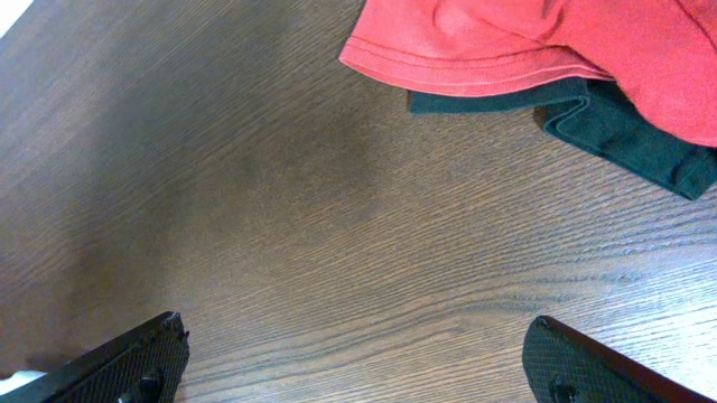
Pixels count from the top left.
Give the along-axis distance from the fingertip plane to the green garment at (627, 133). Report lengths in inches. No need to be exact.
=> 4
how far to strafe and how far to raise or lower to aim at the green garment at (627, 133)
Report lengths in inches. No need to be exact.
=> 5 right / 1 up
